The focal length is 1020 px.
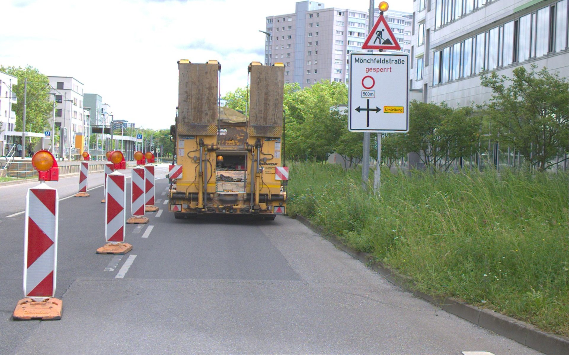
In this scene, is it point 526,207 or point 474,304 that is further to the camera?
point 526,207

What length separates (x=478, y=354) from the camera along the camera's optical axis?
805 centimetres

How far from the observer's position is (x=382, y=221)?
15158mm

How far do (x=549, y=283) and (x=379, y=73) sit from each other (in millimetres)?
11832

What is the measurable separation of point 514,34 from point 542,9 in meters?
4.26

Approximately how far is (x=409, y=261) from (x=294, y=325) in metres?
3.71

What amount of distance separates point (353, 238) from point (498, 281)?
280 inches

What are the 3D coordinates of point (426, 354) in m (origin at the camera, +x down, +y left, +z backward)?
(1.41, -1.13, -7.98)

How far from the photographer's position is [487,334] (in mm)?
8864

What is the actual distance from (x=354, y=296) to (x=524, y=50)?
35204mm

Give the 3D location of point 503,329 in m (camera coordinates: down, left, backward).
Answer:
(1.34, -1.92, -8.81)

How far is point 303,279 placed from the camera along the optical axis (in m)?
12.7

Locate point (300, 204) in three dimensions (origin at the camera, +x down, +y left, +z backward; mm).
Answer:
(738, -434, -24500)

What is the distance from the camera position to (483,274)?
1017 cm

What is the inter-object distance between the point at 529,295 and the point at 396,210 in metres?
5.71

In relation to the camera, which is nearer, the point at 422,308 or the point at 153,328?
the point at 153,328

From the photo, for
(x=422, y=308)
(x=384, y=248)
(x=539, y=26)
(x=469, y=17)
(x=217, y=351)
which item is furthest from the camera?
(x=469, y=17)

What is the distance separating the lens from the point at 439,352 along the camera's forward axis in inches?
317

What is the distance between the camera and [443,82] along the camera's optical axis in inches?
2339

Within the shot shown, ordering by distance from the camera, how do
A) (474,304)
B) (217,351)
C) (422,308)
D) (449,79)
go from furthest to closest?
(449,79) > (422,308) > (474,304) > (217,351)

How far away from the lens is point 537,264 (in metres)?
9.84

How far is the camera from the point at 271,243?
17.7 metres

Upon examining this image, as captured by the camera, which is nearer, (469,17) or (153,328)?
(153,328)
